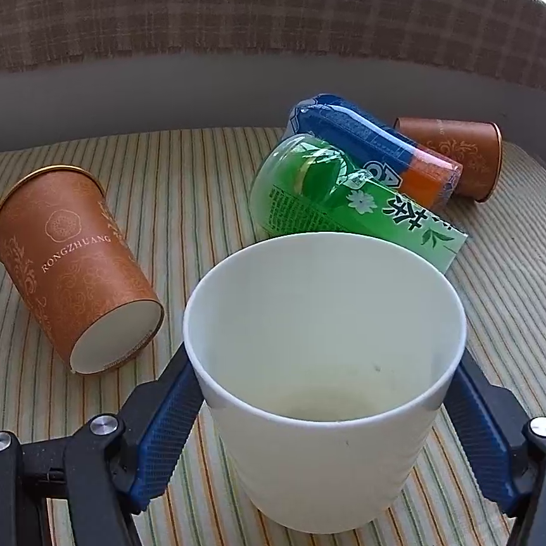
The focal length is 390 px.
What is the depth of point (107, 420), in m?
0.07
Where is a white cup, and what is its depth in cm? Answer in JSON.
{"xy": [324, 345], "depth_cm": 14.1}
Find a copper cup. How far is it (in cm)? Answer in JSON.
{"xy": [60, 245], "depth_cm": 13.8}
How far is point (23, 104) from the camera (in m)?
0.28
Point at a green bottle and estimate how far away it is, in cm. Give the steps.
Location: (306, 188)
Opposite edges: (254, 180), (433, 213)
Span in pixels = √((433 - 254)² + (213 - 180)²) = 182 px
True span ≈ 9.9 cm
Depth = focal length · true span / span in pixels = 390 · 9.9 / 182 = 21.2 cm
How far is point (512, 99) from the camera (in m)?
0.47
